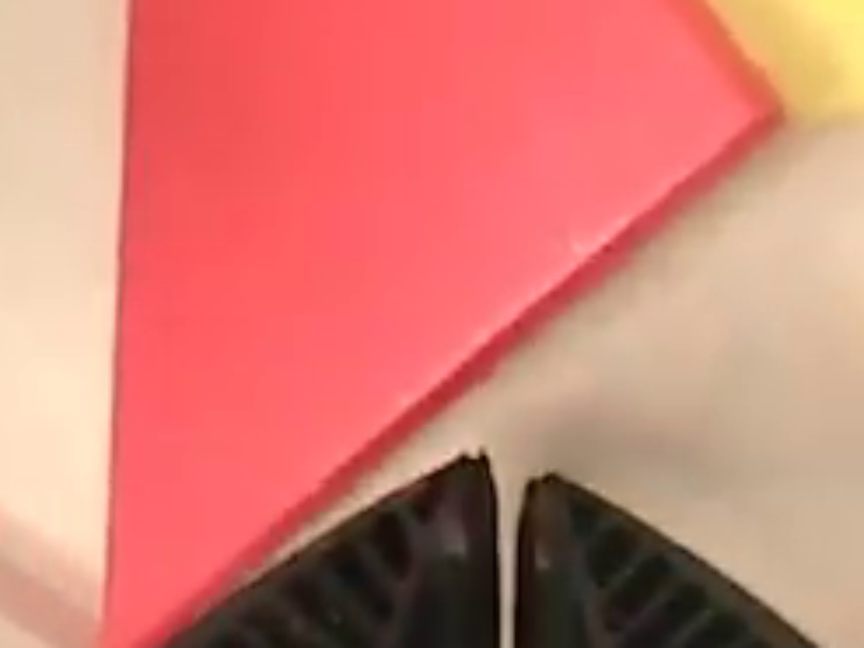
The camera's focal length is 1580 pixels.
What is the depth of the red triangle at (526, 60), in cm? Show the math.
Physical span ≈ 4.8 cm
Opposite edges: (131, 46), (746, 69)
Span in the image = √((746 - 131)² + (69 - 46)²) = 615 px
Distance from the camera = focal length · physical span / span in the image = 1580 · 4.8 / 615 = 12.3 cm
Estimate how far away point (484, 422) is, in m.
0.130
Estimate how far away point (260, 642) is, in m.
0.100
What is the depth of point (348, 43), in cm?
12.3
